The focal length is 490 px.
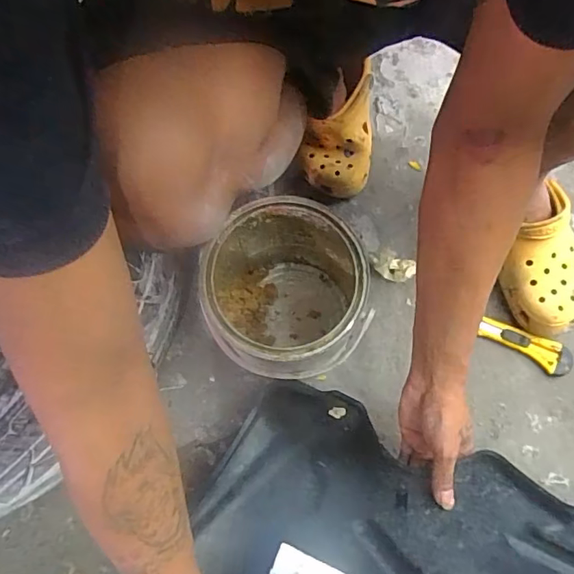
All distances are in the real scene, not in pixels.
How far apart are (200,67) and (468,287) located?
29.0 cm

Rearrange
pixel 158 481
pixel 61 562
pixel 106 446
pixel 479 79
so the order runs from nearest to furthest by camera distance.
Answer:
pixel 106 446 → pixel 158 481 → pixel 479 79 → pixel 61 562

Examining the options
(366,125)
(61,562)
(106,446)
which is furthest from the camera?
(366,125)

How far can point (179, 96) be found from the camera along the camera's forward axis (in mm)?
264

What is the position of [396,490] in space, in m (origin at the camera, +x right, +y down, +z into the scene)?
(0.121, 0.225, 0.541)

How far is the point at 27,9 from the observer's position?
210mm

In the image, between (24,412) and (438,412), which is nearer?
(24,412)

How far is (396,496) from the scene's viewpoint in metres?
0.538

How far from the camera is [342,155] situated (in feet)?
2.225

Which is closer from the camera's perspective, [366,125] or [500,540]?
[500,540]

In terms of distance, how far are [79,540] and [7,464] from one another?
233mm

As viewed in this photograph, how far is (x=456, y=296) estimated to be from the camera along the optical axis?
0.439 meters

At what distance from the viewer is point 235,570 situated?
490 millimetres

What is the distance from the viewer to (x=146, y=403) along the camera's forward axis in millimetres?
314

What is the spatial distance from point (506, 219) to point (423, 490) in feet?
1.004

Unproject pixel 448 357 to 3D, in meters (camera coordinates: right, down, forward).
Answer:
(0.156, 0.068, 0.472)

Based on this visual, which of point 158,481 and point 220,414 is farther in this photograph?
point 220,414

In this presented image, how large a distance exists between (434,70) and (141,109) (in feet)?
2.096

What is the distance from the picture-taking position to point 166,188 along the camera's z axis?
266 millimetres

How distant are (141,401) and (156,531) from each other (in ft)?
0.284

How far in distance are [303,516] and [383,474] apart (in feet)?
0.331

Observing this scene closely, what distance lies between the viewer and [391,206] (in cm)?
70.0

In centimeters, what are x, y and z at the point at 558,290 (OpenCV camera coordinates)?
(33.5, 0.5, 60.5)
